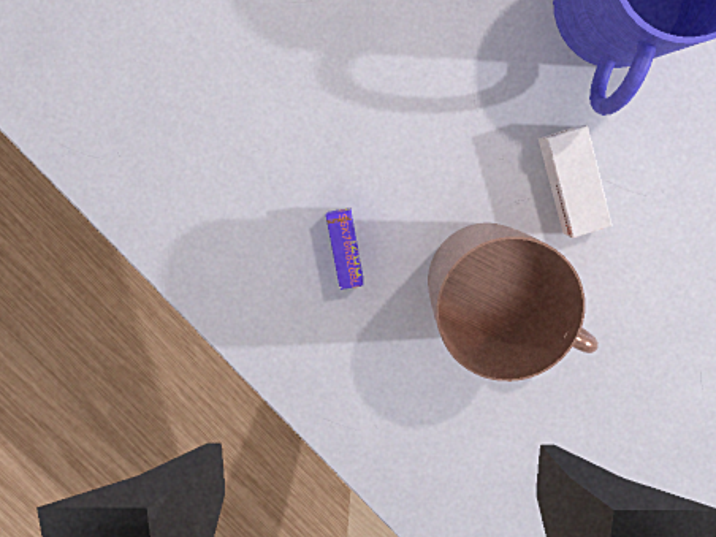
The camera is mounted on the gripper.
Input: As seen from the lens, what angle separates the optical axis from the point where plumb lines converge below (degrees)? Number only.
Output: 11
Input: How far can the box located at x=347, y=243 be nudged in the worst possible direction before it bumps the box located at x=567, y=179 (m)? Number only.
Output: 0.137
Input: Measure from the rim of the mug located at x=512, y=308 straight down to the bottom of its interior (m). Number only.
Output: 0.081
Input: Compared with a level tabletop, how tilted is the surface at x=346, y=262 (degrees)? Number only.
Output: 0
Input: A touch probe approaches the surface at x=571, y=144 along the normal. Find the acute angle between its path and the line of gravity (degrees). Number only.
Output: 0
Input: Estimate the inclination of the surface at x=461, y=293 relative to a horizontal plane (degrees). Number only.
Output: 0
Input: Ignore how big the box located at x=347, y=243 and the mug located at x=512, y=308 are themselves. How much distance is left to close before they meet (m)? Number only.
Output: 0.045
